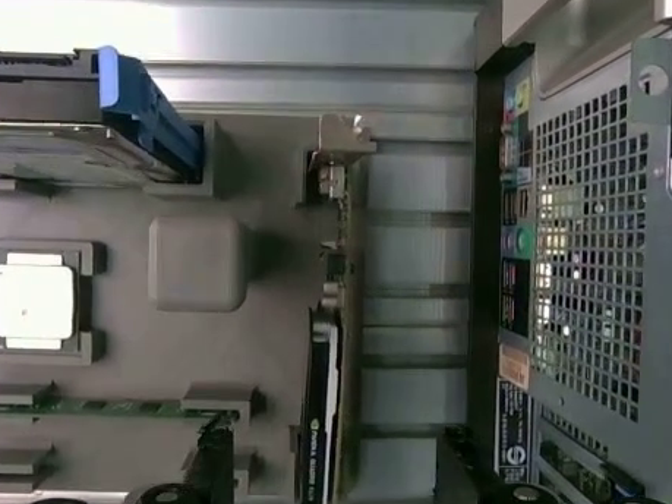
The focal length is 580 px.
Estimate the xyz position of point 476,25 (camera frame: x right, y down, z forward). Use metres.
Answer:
(0.074, -0.119, 0.308)

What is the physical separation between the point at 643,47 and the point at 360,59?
0.172 metres

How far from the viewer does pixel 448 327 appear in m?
0.324

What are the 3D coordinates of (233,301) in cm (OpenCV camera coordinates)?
(-3.1, 1.5, 17.3)

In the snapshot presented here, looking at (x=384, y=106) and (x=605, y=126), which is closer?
(x=605, y=126)

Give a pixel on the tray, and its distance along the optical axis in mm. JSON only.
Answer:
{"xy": [136, 349], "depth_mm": 307}

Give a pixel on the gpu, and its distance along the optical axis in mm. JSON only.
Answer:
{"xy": [321, 408], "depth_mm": 238}

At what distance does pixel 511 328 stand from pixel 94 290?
0.718ft

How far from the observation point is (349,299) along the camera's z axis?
24.3 centimetres

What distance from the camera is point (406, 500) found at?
1.067 feet

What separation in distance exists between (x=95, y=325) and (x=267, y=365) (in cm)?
9.5

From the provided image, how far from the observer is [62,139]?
0.169 metres

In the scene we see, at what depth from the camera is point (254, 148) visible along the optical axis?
12.18 inches

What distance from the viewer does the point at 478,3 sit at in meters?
0.320

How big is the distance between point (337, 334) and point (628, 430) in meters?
0.110

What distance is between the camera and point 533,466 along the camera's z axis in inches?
11.75

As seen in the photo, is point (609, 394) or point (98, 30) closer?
point (609, 394)

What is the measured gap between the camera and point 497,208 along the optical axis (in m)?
0.305

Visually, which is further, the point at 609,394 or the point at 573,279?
the point at 573,279
